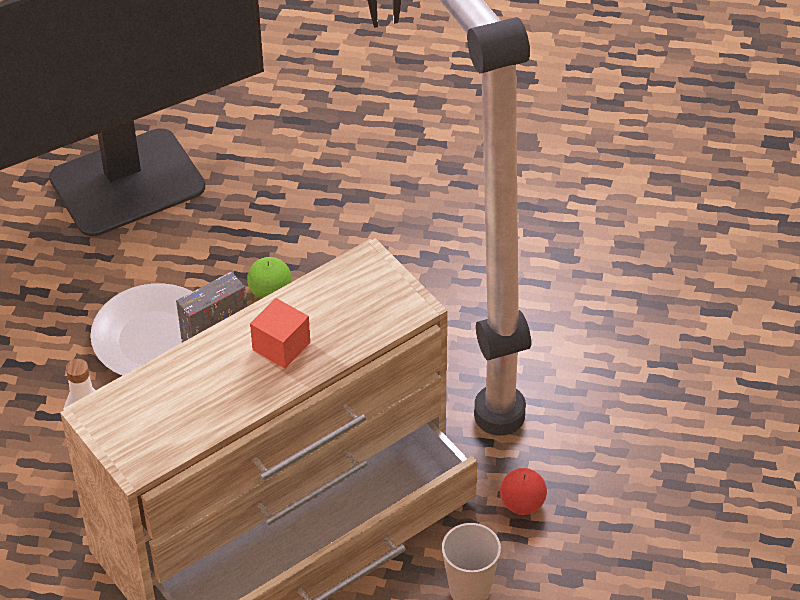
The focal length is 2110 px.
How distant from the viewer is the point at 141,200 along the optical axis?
3393 mm

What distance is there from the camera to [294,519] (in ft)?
9.782

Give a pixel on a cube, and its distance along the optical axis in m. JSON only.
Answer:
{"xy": [280, 333], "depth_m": 2.736}

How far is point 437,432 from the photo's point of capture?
2.993m

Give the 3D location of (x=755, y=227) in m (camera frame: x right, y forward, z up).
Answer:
(0.567, 3.358, 0.116)

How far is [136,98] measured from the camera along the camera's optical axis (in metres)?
3.304

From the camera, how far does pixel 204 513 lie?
2.761 m

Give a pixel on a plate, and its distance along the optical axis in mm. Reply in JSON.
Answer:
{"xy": [137, 326], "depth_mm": 3230}

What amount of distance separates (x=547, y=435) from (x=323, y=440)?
1.517 ft

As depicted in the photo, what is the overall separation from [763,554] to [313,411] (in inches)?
27.03

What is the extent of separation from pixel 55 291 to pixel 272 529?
581 mm

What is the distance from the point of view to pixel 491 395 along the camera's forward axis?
3051mm

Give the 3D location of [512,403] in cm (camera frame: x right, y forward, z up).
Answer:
(16.4, 307.0, -15.1)

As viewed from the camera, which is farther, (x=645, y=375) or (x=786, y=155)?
(x=786, y=155)

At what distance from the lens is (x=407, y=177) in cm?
343.6

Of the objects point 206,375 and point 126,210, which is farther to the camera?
point 126,210

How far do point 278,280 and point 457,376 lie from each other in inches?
12.36

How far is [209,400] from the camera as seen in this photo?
107.66 inches

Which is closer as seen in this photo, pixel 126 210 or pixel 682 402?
pixel 682 402
